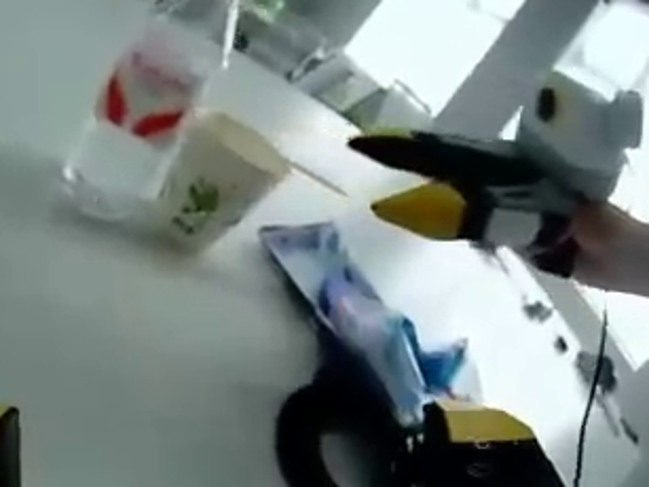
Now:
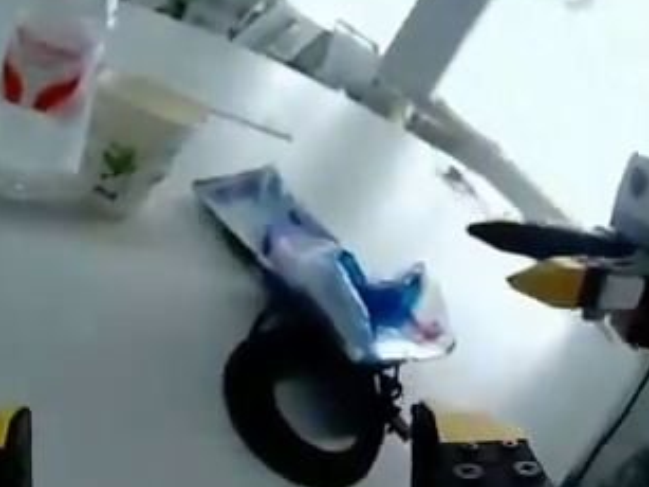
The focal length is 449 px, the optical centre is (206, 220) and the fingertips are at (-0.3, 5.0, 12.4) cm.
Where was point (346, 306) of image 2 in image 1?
[402, 373]
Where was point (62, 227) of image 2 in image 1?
[133, 252]
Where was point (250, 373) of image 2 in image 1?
[300, 423]
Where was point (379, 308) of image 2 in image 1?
[426, 376]
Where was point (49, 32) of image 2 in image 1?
[164, 63]
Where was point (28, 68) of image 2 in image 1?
[136, 94]
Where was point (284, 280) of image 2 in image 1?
[342, 340]
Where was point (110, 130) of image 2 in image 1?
[198, 166]
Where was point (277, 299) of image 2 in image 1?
[332, 355]
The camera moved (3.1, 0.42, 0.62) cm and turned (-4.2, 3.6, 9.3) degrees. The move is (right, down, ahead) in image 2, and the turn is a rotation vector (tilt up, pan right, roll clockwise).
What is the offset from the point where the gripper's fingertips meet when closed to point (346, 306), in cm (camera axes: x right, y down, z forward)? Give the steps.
Same point in image 1: (402, 373)
Lens distortion: too large to triangulate
Depth ≈ 22.9 cm
Right of the camera ≈ 7.5 cm
Down from the camera ≈ 4.6 cm
From the fingertips = (right, down, depth) - fingertips = (7.5, 4.6, 22.9) - (-0.3, 5.0, 12.4) = (7.8, -0.4, 10.5) cm
Between the fingers? no
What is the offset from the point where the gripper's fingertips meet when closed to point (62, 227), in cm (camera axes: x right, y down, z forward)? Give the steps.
Same point in image 1: (133, 252)
Lens distortion: too large to triangulate
Depth ≈ 26.9 cm
Right of the camera ≈ -8.9 cm
Down from the camera ≈ 0.4 cm
From the fingertips = (right, down, depth) - fingertips = (-8.9, 0.4, 26.9) - (-0.3, 5.0, 12.4) = (-8.6, -4.6, 14.5) cm
Between the fingers? no
